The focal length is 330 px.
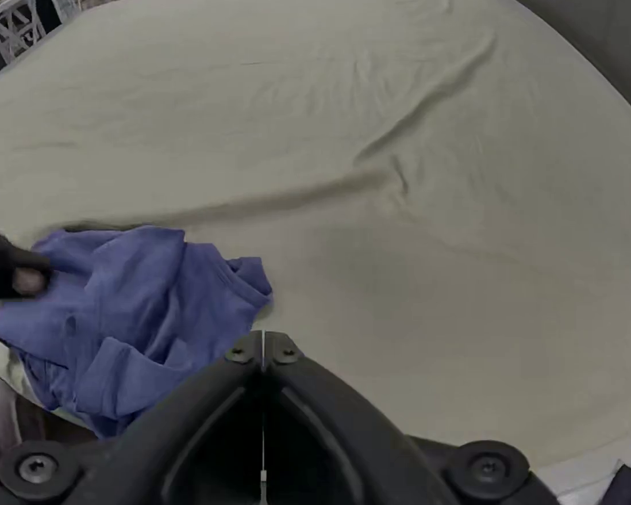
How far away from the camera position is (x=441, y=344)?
26.6 cm

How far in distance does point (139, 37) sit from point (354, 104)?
2.257 feet

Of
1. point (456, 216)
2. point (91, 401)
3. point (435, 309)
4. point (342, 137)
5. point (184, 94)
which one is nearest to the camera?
point (91, 401)

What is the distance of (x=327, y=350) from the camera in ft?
0.870

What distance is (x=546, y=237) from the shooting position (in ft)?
1.033

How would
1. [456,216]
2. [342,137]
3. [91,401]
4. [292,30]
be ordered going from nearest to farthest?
[91,401] < [456,216] < [342,137] < [292,30]

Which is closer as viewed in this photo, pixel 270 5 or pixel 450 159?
pixel 450 159

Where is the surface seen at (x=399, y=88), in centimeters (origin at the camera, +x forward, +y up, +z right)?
(46.3, 25.0, 14.0)

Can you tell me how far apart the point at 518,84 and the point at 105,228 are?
0.699 m

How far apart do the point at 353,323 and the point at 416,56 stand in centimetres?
51.4

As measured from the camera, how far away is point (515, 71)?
0.504 metres

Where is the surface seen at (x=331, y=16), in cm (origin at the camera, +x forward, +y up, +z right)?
(64.6, 55.6, 6.0)

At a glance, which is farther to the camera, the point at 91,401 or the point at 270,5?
the point at 270,5

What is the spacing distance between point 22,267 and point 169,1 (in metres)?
1.151

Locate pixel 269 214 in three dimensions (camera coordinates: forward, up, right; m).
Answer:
(0.338, 0.039, -0.048)

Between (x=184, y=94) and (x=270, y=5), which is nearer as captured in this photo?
(x=184, y=94)

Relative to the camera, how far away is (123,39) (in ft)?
2.210

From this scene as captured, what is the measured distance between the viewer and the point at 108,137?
42.1 centimetres

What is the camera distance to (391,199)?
0.346 metres

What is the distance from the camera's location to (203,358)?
0.250 meters

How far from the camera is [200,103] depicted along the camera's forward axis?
1.496 ft

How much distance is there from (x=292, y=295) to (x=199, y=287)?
0.272 ft

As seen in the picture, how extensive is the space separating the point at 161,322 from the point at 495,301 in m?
0.297
